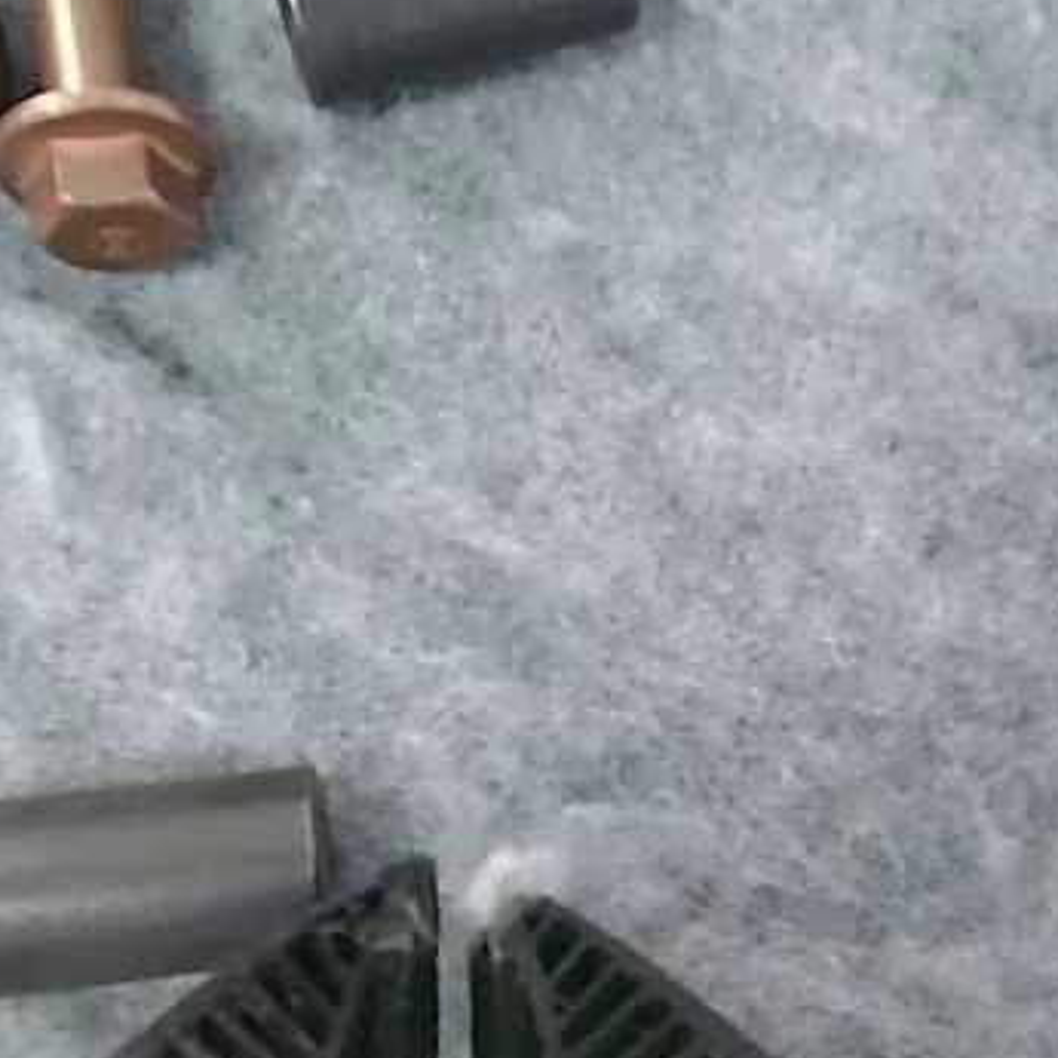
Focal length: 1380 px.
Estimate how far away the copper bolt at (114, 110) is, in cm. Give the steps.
Real span ~ 1.6 cm
Opposite edges: (10, 110), (188, 110)
Span in the image = 188 - 10 = 178 px
Depth = focal length * real span / span in the image = 1380 * 1.6 / 178 = 12.4 cm
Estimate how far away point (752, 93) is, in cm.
15.3
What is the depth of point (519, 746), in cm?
14.4
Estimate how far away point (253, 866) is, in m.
0.129
